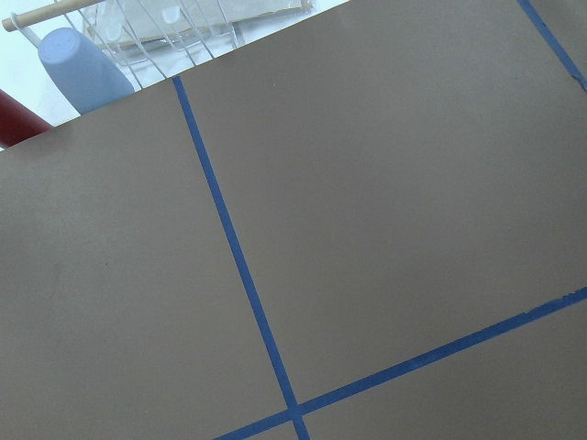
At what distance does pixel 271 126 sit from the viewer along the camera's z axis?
484 mm

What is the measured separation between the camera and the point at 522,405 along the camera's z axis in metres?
0.378

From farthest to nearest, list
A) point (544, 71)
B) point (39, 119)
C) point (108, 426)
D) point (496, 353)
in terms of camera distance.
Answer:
point (39, 119) > point (544, 71) > point (108, 426) > point (496, 353)

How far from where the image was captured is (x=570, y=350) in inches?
15.10

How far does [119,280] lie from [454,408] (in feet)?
1.170

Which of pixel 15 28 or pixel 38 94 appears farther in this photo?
pixel 38 94

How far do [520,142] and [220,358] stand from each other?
14.83 inches

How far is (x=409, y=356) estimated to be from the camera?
1.316 feet

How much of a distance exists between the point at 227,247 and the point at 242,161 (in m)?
0.099

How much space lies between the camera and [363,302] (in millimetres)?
420

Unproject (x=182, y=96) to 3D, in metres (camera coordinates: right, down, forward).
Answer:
(-0.134, -0.151, 0.510)

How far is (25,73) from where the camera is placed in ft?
2.085

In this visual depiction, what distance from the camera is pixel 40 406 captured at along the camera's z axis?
1.426ft

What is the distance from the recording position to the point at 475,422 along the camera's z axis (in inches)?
14.93

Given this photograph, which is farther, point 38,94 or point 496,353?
point 38,94

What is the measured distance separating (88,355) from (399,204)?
0.358m

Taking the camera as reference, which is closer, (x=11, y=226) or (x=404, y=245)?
(x=404, y=245)

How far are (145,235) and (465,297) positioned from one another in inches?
13.31

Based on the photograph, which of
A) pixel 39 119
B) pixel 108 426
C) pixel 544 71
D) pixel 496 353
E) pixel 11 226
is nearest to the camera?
pixel 496 353

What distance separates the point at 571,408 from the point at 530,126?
27.2 centimetres

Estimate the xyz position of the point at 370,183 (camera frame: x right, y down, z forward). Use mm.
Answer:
(80, -41, 450)

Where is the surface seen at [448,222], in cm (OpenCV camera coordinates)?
(15.6, 0.0, 42.9)

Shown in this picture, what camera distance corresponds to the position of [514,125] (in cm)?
44.6
